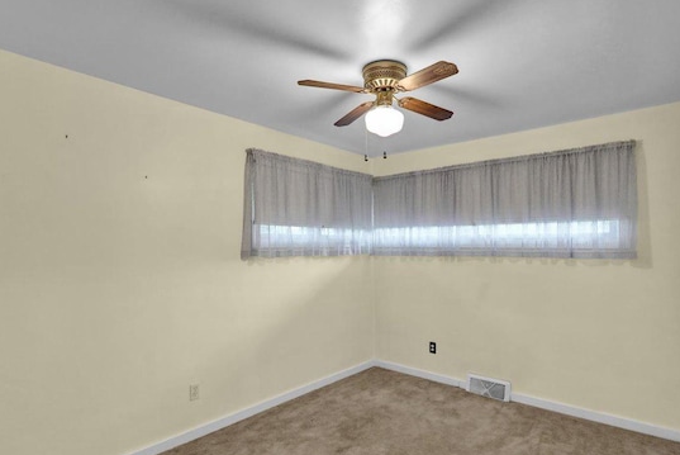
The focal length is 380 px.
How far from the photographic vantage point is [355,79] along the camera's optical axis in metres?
2.42

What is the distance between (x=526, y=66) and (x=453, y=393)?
9.42 ft

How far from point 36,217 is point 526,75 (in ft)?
9.80

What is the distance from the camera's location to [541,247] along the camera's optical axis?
3.23m

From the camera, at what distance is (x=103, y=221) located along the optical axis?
8.19ft

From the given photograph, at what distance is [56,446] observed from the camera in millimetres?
2252

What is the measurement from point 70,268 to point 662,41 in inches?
137

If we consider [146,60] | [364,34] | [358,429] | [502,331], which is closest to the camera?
[364,34]

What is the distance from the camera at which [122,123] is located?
8.57ft

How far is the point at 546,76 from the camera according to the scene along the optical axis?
2318 millimetres

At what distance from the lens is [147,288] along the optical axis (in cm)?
269

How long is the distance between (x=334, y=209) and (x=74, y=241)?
2.25m

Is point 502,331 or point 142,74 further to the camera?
point 502,331

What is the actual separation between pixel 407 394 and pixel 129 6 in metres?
3.50

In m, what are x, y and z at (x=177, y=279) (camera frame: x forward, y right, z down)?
(2.85, -1.18, 0.39)

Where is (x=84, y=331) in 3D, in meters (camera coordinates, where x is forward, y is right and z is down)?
(2.39, -1.56, 0.64)

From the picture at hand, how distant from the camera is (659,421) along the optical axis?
2650mm

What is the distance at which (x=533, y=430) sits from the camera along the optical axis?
9.13ft

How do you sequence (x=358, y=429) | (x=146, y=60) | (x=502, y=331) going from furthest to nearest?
(x=502, y=331)
(x=358, y=429)
(x=146, y=60)

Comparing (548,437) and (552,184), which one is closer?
(548,437)

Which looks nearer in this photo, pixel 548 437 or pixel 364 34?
pixel 364 34

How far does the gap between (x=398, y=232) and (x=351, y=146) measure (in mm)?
1078

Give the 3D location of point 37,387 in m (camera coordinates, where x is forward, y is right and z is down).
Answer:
(2.21, -1.71, 0.91)
